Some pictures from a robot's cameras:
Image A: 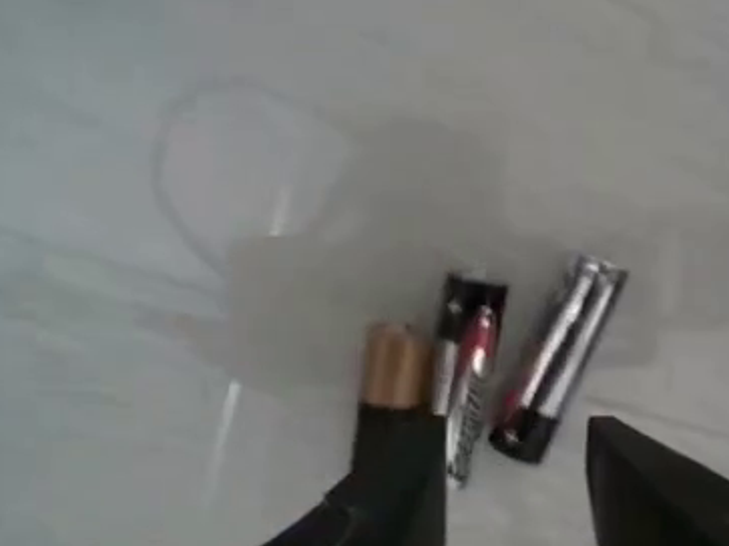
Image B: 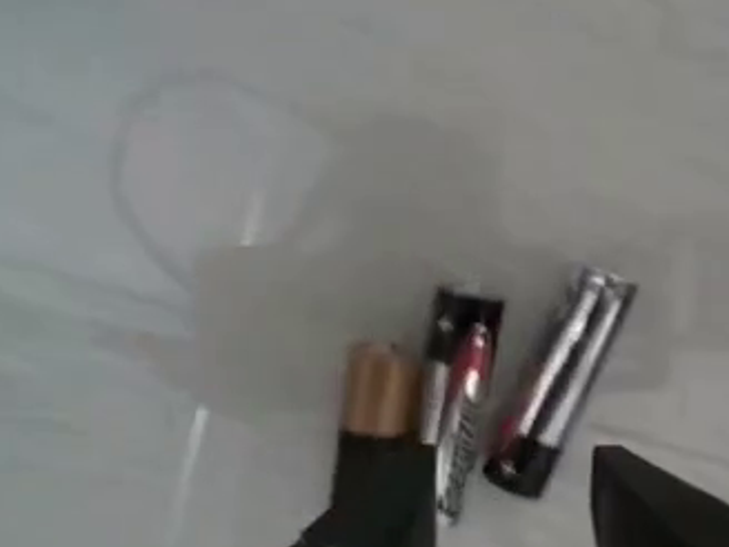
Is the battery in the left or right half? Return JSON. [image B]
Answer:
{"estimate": "right"}
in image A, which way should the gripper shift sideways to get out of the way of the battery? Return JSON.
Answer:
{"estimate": "left"}
